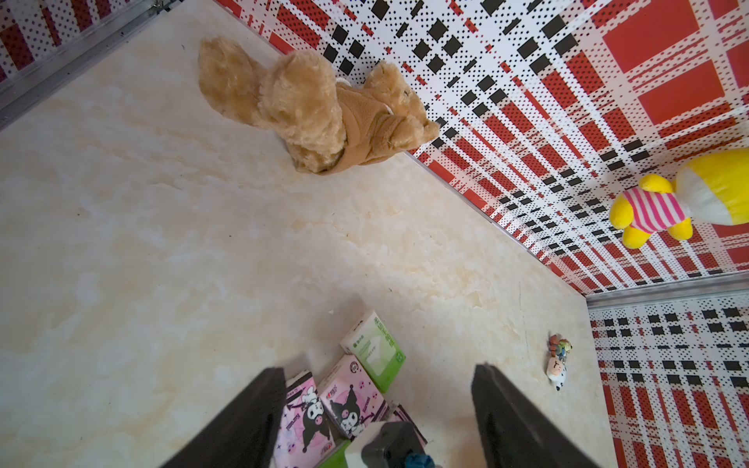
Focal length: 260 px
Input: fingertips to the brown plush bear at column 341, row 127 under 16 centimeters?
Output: No
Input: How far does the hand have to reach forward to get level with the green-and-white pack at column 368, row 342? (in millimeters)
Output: 161 millimeters
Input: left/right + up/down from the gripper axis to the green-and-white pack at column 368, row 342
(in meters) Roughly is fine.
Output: Left by 0.01 meters / down by 0.16 meters
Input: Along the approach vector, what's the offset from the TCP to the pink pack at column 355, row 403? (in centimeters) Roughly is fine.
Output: 11 centimeters
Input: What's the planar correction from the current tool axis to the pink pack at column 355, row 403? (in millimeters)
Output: Left by 24 millimeters / down by 196 millimeters
